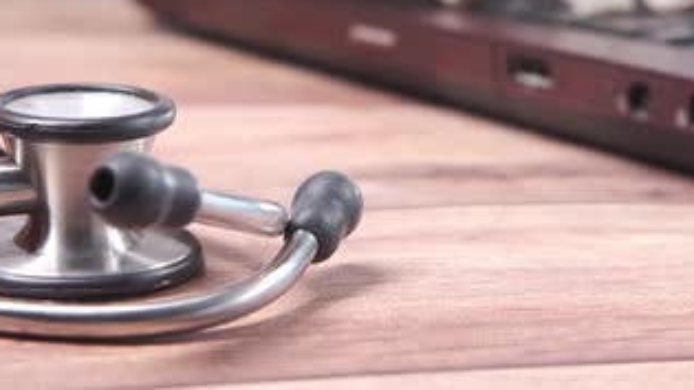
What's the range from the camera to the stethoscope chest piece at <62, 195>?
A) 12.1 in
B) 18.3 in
B)
